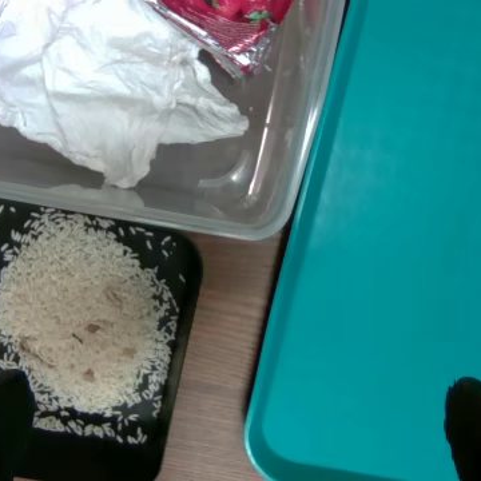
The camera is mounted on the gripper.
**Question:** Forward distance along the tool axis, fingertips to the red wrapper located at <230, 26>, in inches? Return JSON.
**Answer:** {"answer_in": 8.5}

